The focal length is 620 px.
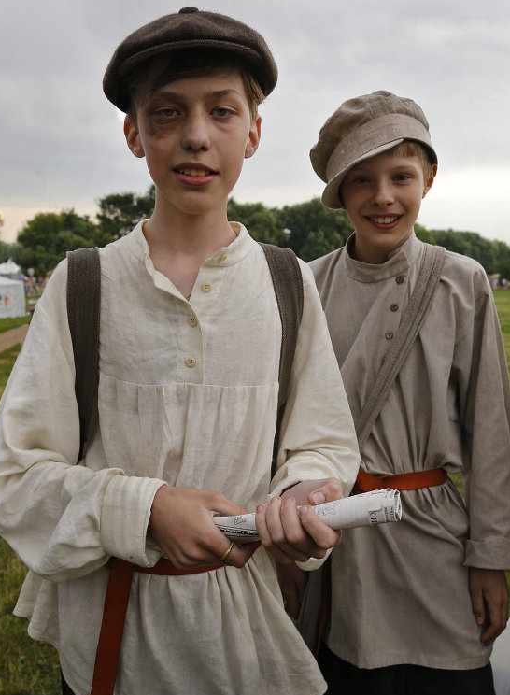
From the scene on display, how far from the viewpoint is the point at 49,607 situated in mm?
1521

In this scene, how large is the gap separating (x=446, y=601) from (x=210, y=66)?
64.7 inches

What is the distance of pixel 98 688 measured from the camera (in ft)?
4.44

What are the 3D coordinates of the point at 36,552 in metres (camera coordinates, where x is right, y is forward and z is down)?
(-0.47, 1.34, 0.44)

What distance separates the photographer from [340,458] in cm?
152

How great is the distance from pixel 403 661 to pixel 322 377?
3.23 feet

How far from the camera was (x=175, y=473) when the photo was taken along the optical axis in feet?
4.65

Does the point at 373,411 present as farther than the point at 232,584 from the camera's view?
Yes

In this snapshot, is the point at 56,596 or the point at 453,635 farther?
the point at 453,635

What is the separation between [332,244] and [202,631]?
43.1 metres

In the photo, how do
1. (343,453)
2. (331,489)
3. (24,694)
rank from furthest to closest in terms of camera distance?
1. (24,694)
2. (343,453)
3. (331,489)

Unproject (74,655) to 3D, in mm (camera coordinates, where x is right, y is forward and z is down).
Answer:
(-414, 1411, 705)

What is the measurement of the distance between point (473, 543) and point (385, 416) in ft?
1.53

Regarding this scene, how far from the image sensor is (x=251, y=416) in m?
1.45

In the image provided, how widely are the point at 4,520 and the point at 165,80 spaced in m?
1.02

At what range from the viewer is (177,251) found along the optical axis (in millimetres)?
1502

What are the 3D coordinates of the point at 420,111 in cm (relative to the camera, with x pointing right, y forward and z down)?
(53, 198, -75)

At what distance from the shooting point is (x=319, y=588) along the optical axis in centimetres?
200

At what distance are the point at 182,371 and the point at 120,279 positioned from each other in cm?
27

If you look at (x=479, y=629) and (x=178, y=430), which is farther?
(x=479, y=629)

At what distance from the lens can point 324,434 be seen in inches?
60.0

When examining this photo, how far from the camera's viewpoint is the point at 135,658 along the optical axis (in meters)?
1.38

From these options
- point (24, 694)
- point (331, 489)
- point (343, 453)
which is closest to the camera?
point (331, 489)
